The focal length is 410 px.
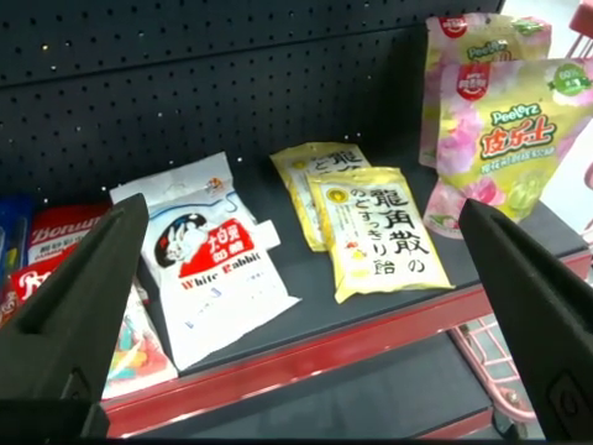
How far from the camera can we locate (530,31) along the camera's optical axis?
54.0 centimetres

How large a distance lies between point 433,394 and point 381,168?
45.8 cm

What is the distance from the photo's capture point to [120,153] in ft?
1.677

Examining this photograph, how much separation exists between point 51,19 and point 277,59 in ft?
0.806

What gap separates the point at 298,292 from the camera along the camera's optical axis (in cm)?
44.7

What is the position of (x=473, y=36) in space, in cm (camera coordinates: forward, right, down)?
(52.8, 22.3, -23.4)

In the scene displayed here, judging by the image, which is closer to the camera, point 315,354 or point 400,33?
point 315,354

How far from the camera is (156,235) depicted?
430 millimetres

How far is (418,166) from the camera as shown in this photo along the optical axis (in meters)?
0.601

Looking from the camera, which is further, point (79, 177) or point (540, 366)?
point (79, 177)

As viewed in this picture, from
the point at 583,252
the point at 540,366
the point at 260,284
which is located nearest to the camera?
the point at 540,366

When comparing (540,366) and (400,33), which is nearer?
(540,366)

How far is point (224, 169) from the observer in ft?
1.633

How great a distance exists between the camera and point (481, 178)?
1.510 feet

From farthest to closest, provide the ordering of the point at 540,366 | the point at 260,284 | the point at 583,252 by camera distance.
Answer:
the point at 583,252
the point at 260,284
the point at 540,366

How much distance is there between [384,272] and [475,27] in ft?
1.106

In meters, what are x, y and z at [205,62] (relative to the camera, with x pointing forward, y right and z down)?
(0.475, -0.107, -0.187)

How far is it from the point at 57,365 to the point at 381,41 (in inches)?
21.89

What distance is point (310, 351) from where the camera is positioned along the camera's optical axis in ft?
1.375

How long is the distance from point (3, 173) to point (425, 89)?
0.544 meters

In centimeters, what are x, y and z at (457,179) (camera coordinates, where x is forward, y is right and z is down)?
(46.2, 17.8, -4.7)

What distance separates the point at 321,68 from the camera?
1.754 feet

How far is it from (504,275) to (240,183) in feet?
1.563
